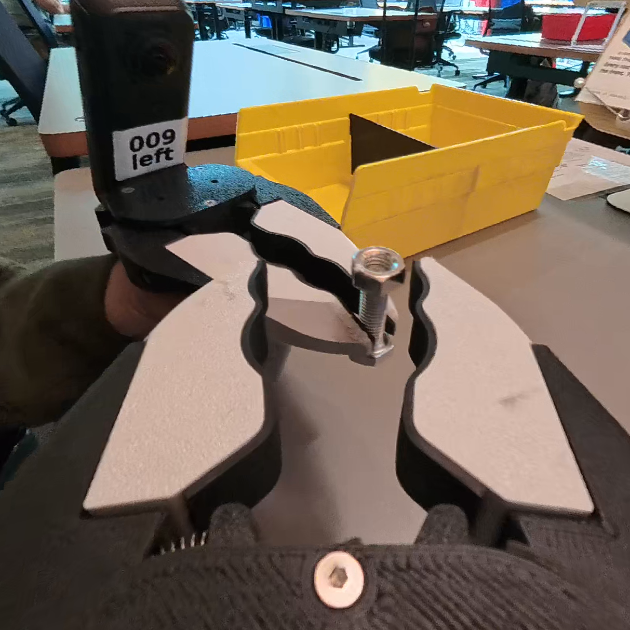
Prompt: How big is the depth gap between the yellow bin located at column 406, row 166 and the nut located at column 378, row 264?
[A] 9.5 cm
[B] 3.1 cm
[C] 5.4 cm
[D] 16.5 cm
Response: D

Prompt: Is the surface at column 187, row 428 or is the surface at column 328, row 265 the farther one from the camera?
[A] the surface at column 328, row 265
[B] the surface at column 187, row 428
Response: A

Prompt: What's farther from the viewpoint: the surface at column 429, row 15 or the surface at column 238, row 183?
[A] the surface at column 429, row 15
[B] the surface at column 238, row 183
Response: A

Prompt: Would the surface at column 399, row 330 be farther from the viewpoint than the surface at column 554, row 123?
[A] Yes
[B] No
Response: B

Prompt: Compute the depth of the surface at column 285, row 89 in camera coordinates.
[A] 79.0 cm
[B] 153.9 cm
[C] 40.6 cm
[D] 299.8 cm
Response: A

Prompt: Could you work out the distance between the surface at column 328, row 265 and the nut located at column 378, row 264?
[A] 3.4 cm
[B] 2.0 cm
[C] 9.9 cm
[D] 5.8 cm
Response: A

